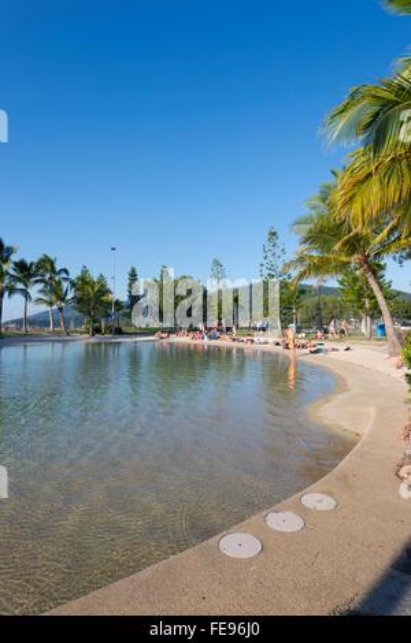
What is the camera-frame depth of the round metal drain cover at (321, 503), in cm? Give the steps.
Opposite edges: (300, 500), (337, 504)
Actual size across the line of sight ≈ 36.5 cm
Size in pixels = √((337 − 300)² + (504 − 500)²) = 37 px
Focal length ≈ 340 px
Distance from the camera = focal length × actual size ÷ size in pixels = 340 × 36.5 ÷ 37 = 335.4 cm
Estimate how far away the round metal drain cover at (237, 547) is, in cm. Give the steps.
Opposite edges: (218, 546), (262, 546)
Actual size across the line of sight ≈ 34.6 cm
Size in pixels = 262 − 218 = 44 px
Distance from the camera = focal length × actual size ÷ size in pixels = 340 × 34.6 ÷ 44 = 267.4 cm
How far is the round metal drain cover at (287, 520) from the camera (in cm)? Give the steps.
Opposite edges: (265, 522), (304, 522)
Actual size across the line of sight ≈ 34.6 cm
Size in pixels = 304 − 265 = 39 px
Distance from the camera = focal length × actual size ÷ size in pixels = 340 × 34.6 ÷ 39 = 301.6 cm
